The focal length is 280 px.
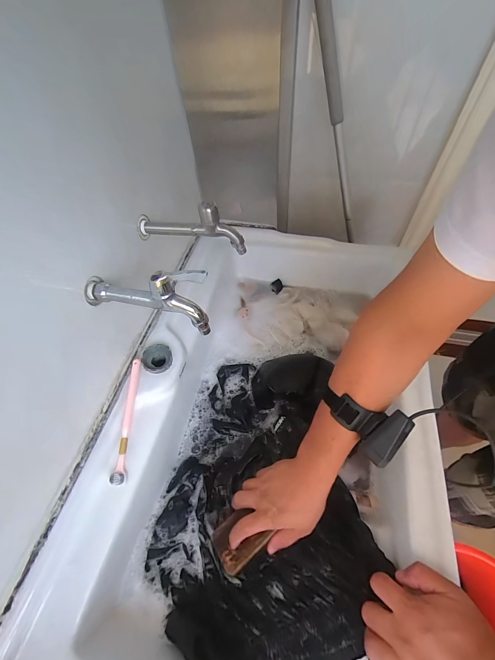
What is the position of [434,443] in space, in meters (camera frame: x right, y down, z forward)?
(0.278, 0.169, 0.414)

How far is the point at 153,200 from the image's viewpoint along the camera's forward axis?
1057mm

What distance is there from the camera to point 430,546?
35.5 centimetres

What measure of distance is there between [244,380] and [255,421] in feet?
0.29

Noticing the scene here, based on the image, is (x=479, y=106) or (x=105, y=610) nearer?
(x=105, y=610)

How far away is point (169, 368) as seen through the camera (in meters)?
0.48

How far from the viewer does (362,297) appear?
69.8 centimetres

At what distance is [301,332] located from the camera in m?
0.67

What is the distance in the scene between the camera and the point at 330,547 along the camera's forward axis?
39.8cm

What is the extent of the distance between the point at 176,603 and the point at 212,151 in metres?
1.11

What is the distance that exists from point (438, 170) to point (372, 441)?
725mm

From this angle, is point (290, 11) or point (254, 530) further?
point (290, 11)

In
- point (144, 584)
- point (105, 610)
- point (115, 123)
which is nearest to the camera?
point (105, 610)

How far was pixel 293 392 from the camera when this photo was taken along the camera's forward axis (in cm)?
52.9

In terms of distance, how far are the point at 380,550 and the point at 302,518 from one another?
113 mm

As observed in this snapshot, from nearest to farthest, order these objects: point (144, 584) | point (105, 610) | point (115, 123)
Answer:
point (105, 610) < point (144, 584) < point (115, 123)

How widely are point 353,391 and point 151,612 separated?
0.42 meters

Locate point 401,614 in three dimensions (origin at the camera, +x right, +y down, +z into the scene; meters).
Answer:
(0.167, 0.309, 0.303)

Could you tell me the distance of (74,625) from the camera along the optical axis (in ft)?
1.09

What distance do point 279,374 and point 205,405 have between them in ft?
0.54

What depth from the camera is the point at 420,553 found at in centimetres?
35.4

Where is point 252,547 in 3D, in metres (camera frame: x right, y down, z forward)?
(0.008, 0.311, 0.399)
